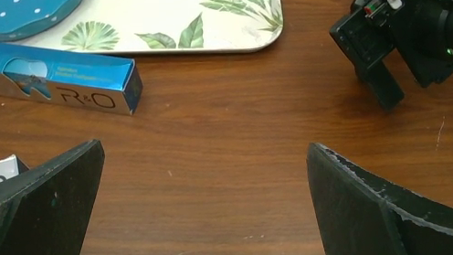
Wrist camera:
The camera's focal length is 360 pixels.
Relative to the gripper, how far over to the left or right is the box seen at x=82, y=80 (mm)? A rough figure will do.
Left: 131 mm
Tell me the distance from the viewpoint to the box seen at x=82, y=80. Measure in mm. A rough figure will do.
354 mm
